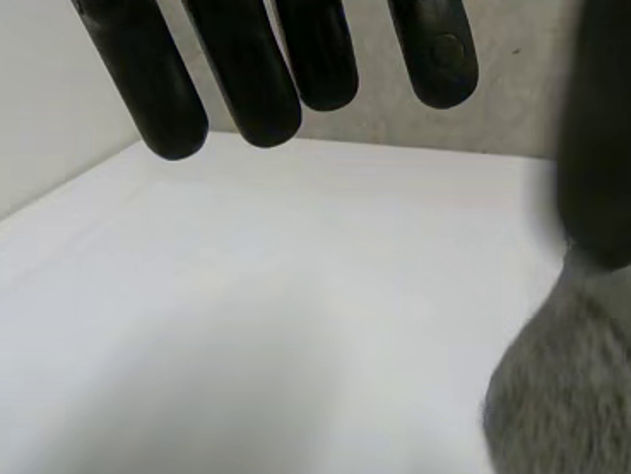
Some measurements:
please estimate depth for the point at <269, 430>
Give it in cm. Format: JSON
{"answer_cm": 26.9}
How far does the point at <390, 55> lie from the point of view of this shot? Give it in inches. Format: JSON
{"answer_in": 24.3}
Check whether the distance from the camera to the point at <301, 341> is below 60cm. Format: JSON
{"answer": true}
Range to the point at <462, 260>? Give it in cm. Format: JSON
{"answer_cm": 41.7}
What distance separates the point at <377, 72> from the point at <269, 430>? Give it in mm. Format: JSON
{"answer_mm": 434}
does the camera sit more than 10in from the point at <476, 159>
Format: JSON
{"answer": true}
